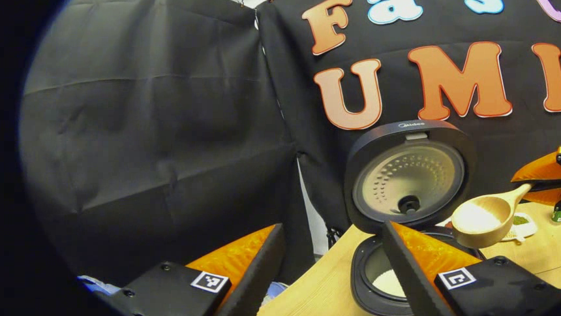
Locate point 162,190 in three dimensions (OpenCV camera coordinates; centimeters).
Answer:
(-36.9, 12.1, 56.6)

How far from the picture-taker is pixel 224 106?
81.4 cm

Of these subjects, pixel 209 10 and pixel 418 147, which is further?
pixel 209 10

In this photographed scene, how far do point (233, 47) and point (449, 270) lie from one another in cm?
109.5

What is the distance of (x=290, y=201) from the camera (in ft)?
3.595

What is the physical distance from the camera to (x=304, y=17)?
31.85 inches

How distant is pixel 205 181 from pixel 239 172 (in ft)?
0.534

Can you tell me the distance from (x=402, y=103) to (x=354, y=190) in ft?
1.657

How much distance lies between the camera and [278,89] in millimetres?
1044

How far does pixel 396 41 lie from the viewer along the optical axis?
558mm

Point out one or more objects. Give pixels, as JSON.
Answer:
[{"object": "spoon", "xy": [484, 219]}, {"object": "open cooker", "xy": [392, 292]}]

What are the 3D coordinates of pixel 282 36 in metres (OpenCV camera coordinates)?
(-0.023, -0.737, 0.958)

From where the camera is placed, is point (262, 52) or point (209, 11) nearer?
point (209, 11)

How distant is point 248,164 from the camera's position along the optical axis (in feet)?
2.843

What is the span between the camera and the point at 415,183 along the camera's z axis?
30.6cm

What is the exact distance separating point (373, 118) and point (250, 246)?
2.463 feet

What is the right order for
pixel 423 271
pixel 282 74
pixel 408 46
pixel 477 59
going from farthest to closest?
pixel 282 74 → pixel 408 46 → pixel 477 59 → pixel 423 271

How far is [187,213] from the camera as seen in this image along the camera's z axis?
0.630 metres
